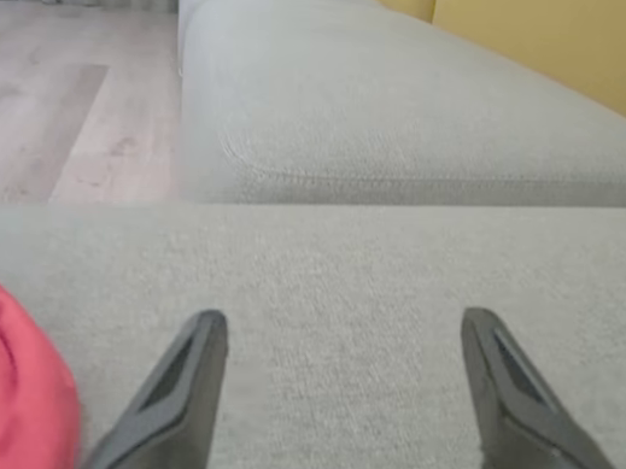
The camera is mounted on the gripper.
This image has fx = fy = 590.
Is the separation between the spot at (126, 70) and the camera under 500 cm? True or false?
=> True.
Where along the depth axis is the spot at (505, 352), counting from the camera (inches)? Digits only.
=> 3.5
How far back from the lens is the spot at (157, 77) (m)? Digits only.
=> 2.112
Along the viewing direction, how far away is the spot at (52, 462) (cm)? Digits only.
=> 14.5
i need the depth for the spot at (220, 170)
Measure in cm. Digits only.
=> 56.0
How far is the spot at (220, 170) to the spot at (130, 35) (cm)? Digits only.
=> 240.0
